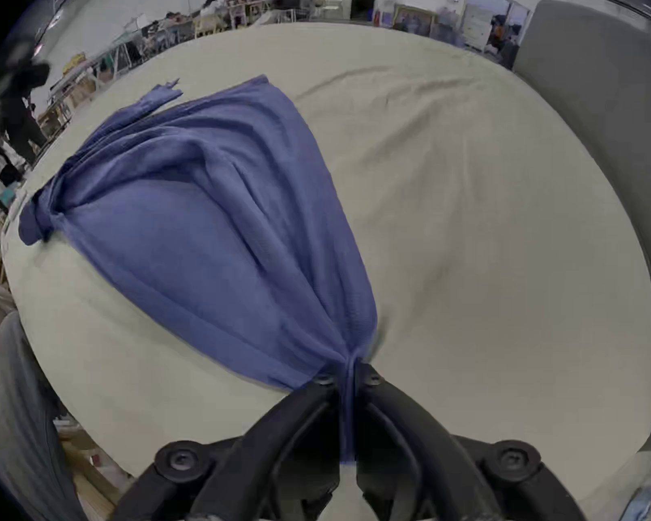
1. Tell me the distance between the camera and the spot at x=344, y=103.
Approximately 22.9 cm
2. Camera-to-spot at x=456, y=131 range?
Approximately 21.1 cm
3. From the camera's point of view, which is nearer: the spot at x=291, y=84 or the spot at x=462, y=222?
The spot at x=462, y=222
4. Checking: how far is the spot at x=524, y=125 from my camera right now?
Approximately 25.5 cm
5. How far would I have to move to get from the spot at x=462, y=222 to the spot at x=291, y=84 in a straight line?
Approximately 28.6 cm
6. Is the spot at x=504, y=237 nearer the camera than the spot at x=339, y=80 is?
Yes
7. Could you tell me how far apart the spot at x=339, y=80 and the spot at x=524, y=125 really are?
Approximately 33.0 cm
